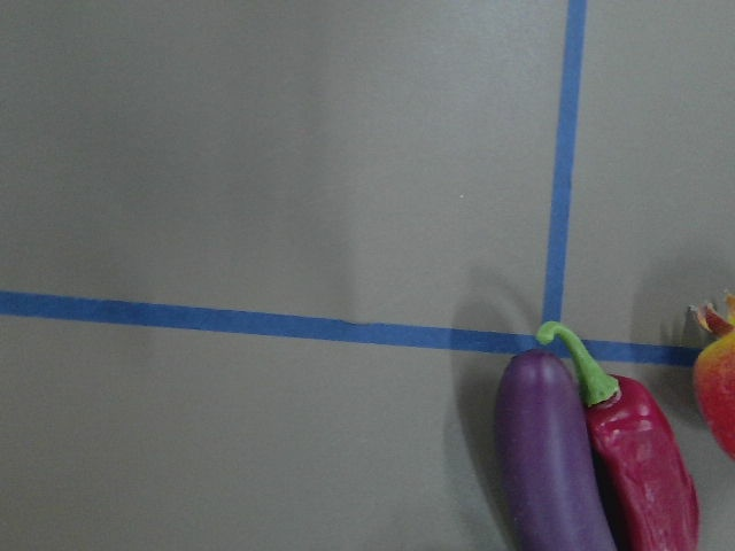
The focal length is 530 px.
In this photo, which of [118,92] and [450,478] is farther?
[450,478]

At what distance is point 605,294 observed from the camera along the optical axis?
0.866 feet

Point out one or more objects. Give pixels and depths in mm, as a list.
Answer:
- eggplant (551, 458): 218 mm

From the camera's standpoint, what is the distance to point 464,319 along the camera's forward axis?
253 mm

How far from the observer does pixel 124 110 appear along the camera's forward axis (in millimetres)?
229

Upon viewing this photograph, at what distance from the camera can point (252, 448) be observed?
239 millimetres

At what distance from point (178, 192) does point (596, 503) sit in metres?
0.223

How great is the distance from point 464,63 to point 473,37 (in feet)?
0.044

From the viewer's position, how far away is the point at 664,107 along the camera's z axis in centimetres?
26.7

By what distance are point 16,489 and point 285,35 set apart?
0.229 meters

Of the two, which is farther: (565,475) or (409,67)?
(409,67)

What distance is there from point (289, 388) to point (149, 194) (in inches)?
4.14

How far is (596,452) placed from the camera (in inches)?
9.13

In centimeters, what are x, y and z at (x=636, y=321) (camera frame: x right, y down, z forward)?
(13.5, 2.2, 26.6)

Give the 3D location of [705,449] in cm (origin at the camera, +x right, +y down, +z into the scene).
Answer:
(17.4, 8.8, 27.3)

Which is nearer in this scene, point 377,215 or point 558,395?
point 558,395

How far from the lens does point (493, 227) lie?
255 millimetres

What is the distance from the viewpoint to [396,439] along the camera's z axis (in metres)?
0.249
